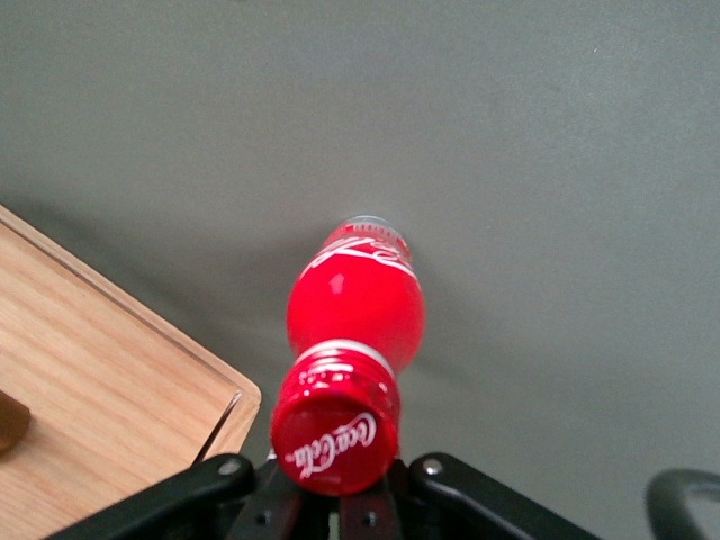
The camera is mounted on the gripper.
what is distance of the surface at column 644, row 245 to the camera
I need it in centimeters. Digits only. 26.7
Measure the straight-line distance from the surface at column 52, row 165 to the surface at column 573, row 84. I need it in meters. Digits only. 0.310
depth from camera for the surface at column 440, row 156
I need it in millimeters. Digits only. 255
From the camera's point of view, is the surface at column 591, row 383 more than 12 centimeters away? Yes
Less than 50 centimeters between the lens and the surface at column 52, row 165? Yes
